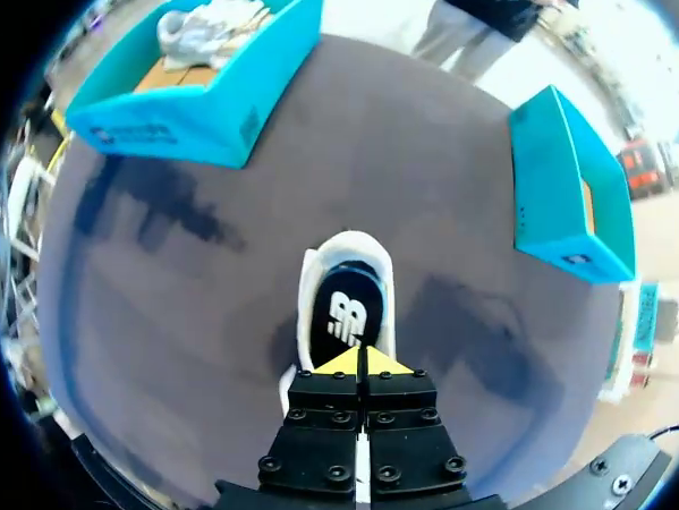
pixel [332, 117] camera depth - 29.2 cm
depth reading for the black insole at [348, 316] - 18.7 cm
camera-to-pixel [544, 128] distance - 23.7 cm
pixel [524, 388] depth value - 28.0 cm
sensor-to-pixel [358, 388] distance - 7.6 cm
pixel [356, 260] depth value - 16.5 cm
pixel [435, 179] camera distance - 29.8 cm
